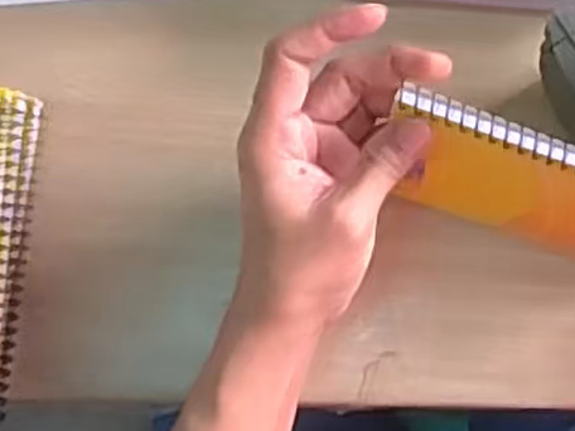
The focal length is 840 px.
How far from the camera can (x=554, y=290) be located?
15.80 inches

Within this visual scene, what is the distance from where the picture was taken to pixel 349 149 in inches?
14.83

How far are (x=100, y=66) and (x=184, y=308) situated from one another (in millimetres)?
132

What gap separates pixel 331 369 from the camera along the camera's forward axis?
0.421 m

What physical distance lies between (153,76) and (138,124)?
2.6cm

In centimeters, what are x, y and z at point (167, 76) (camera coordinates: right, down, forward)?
(-5.7, -7.3, 47.3)

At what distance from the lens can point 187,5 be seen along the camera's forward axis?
473mm

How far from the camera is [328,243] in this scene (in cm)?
34.0

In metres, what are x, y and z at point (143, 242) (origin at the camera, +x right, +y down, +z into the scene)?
(-0.066, 0.013, 0.465)

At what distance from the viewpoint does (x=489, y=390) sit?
39.9cm

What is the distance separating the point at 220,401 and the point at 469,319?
12.5 centimetres

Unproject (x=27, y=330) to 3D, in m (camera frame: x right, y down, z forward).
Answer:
(-0.114, 0.053, 0.454)

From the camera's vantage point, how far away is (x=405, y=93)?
0.333 meters

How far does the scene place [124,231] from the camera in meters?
0.466

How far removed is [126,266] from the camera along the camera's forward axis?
1.522 feet
